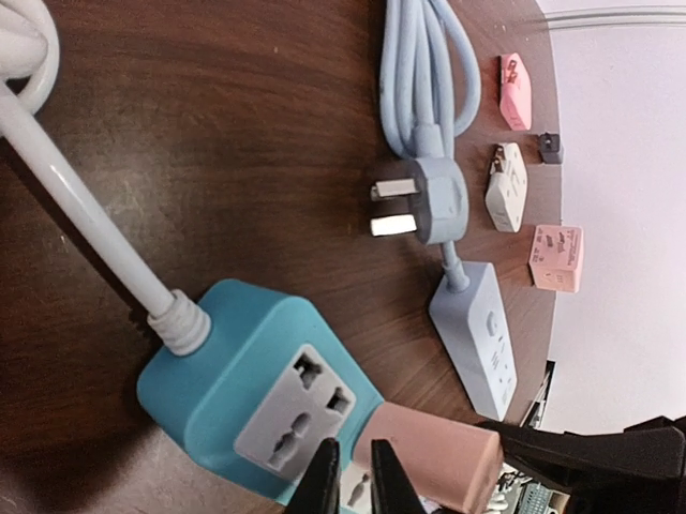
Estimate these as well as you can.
(1) For this image, determine the depth of the teal strip at (241, 364).
a. 3 inches
b. 2 inches
Solution: a
(2) The pink plug at (441, 460) to the grey-blue plug at (429, 203), how far?
a. 3 inches
b. 1 inch
c. 2 inches
Solution: a
(3) distance camera the pink plug at (441, 460)
a. 4 inches
b. 6 inches
Solution: a
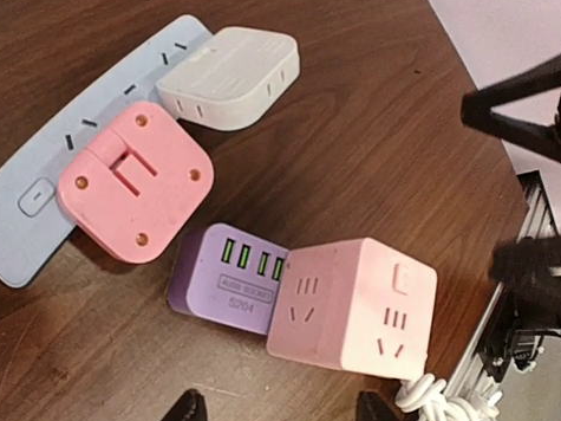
(4) For this image, determine the depth of the pink plug at (138, 180).
a. 3 inches
b. 7 inches
Solution: b
(5) The strip at (19, 221) to the pink plug at (138, 180), how far?
a. 2 inches
b. 6 inches
c. 4 inches
Solution: a
(6) distance camera the point at (224, 392)
a. 9 inches
b. 4 inches
c. 2 inches
d. 1 inch
Solution: a
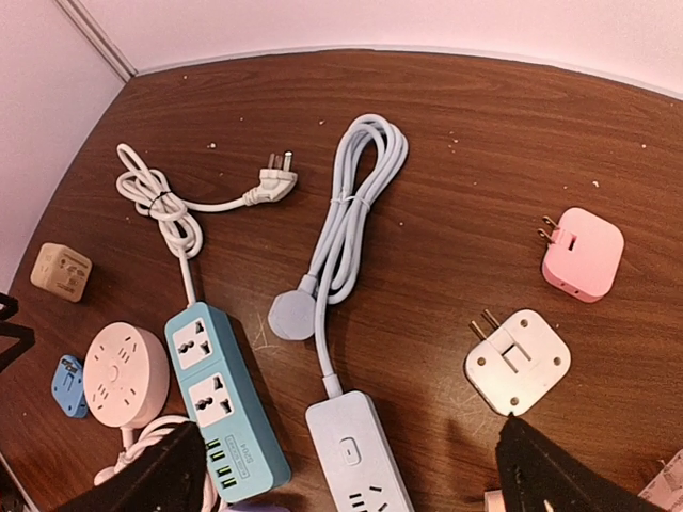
(7) For this image, determine the depth of the white square plug at (518, 361).
a. 8 inches
b. 16 inches
Solution: a
(8) The white square plug at (518, 361) to the pink square plug at (582, 254), how far?
a. 2 inches
b. 4 inches
c. 1 inch
d. 8 inches
Solution: b
(9) distance camera the pink square plug at (582, 254)
a. 42 inches
b. 25 inches
c. 15 inches
d. 9 inches
Solution: d
